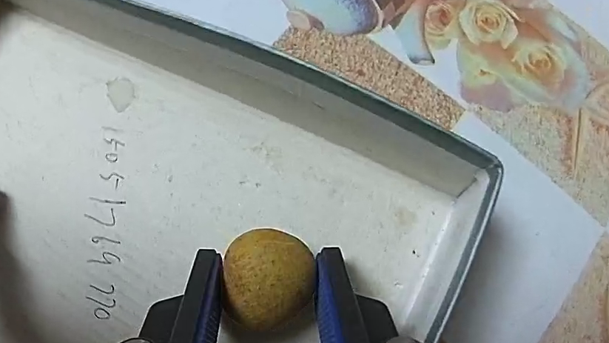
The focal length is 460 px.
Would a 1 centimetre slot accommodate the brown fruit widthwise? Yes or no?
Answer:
no
